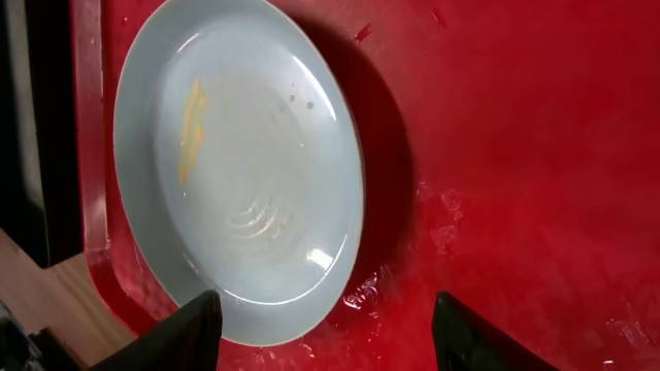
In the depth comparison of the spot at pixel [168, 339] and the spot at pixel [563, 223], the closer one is the spot at pixel [168, 339].
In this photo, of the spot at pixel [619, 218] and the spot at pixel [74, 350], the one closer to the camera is the spot at pixel [619, 218].
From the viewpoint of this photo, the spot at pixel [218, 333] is 3.7 inches away.
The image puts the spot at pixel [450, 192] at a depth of 5.1 inches.
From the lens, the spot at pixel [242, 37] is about 6.7 inches away.
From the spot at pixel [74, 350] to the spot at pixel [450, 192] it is 19.7 inches.
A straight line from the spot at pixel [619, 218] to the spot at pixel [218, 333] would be 5.0 inches long.
